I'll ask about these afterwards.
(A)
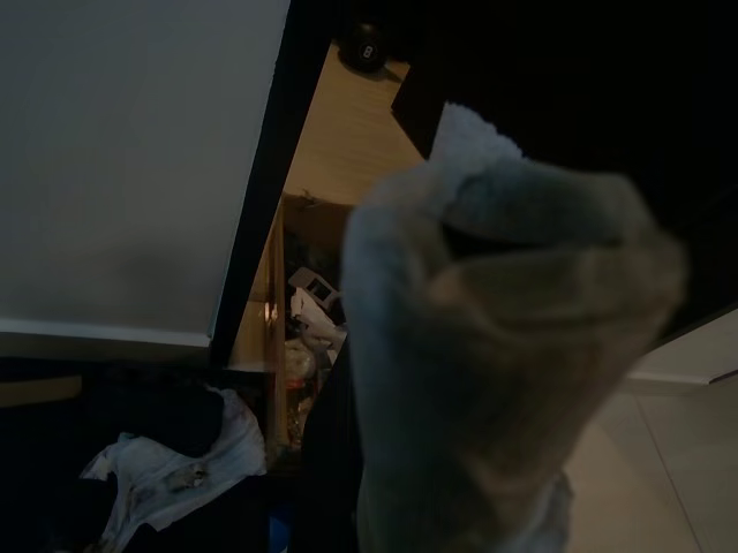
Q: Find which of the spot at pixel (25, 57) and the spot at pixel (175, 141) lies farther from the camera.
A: spot at pixel (175, 141)
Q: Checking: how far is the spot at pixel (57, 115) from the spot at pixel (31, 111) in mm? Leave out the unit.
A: 16
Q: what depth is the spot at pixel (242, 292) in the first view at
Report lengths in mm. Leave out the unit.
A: 572
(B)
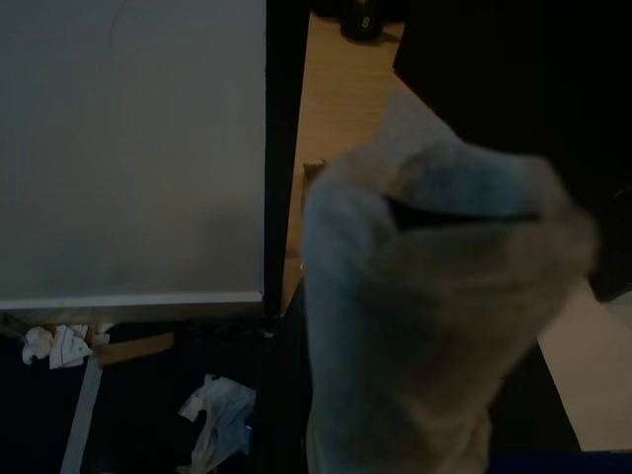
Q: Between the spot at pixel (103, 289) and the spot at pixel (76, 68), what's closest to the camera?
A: spot at pixel (76, 68)
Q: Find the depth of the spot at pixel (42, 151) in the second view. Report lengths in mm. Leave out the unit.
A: 407
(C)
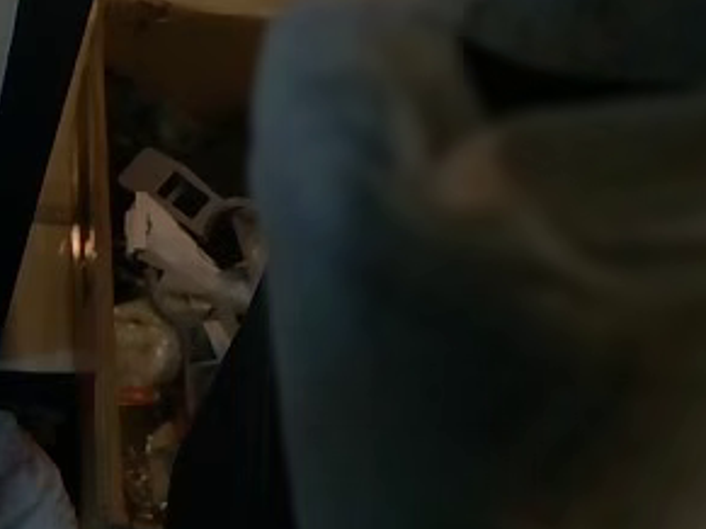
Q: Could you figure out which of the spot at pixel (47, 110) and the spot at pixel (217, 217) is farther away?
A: spot at pixel (217, 217)
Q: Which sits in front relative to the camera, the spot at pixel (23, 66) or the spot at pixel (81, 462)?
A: spot at pixel (23, 66)
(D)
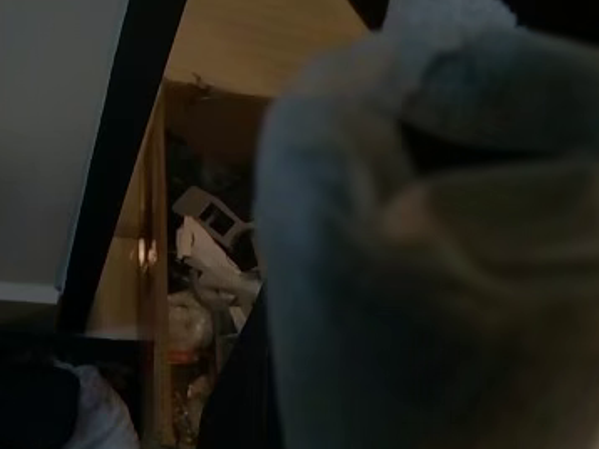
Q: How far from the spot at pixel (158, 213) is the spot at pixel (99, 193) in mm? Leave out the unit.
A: 170
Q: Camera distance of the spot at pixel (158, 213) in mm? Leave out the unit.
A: 698
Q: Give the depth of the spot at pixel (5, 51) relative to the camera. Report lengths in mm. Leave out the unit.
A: 410
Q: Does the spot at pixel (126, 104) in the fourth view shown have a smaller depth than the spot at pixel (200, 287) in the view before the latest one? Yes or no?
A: Yes
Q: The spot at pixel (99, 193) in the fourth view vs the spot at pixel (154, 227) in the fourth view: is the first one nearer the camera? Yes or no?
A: Yes
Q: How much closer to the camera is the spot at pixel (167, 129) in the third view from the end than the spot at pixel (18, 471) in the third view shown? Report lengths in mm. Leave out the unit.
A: 298
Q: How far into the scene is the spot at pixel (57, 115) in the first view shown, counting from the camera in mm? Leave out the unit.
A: 354
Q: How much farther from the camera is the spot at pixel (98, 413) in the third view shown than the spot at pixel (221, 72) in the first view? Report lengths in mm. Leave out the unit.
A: 275
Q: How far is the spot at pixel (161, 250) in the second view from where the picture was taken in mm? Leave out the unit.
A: 578
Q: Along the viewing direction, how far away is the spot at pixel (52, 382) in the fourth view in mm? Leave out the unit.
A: 679
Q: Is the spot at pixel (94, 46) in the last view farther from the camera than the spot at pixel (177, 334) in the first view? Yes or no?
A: No
